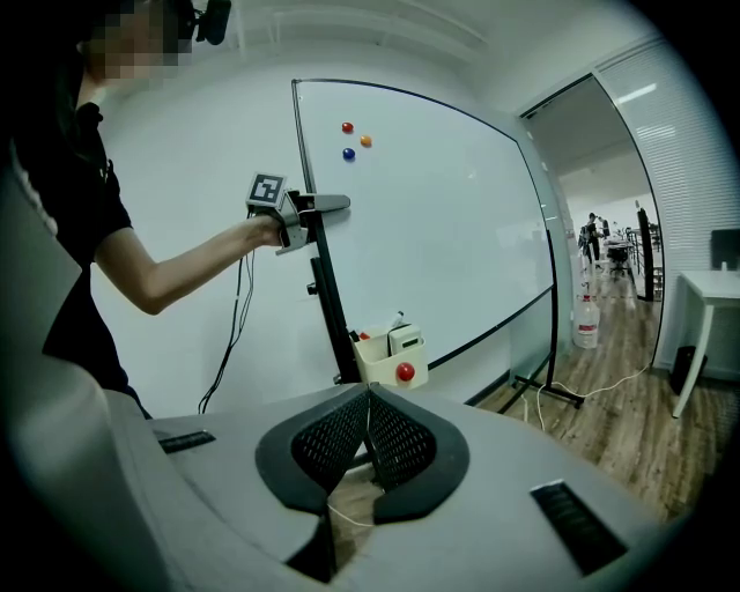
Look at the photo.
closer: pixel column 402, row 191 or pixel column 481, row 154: pixel column 402, row 191
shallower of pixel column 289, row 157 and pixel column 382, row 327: pixel column 382, row 327
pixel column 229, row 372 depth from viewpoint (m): 0.615
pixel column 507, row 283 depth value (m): 0.525
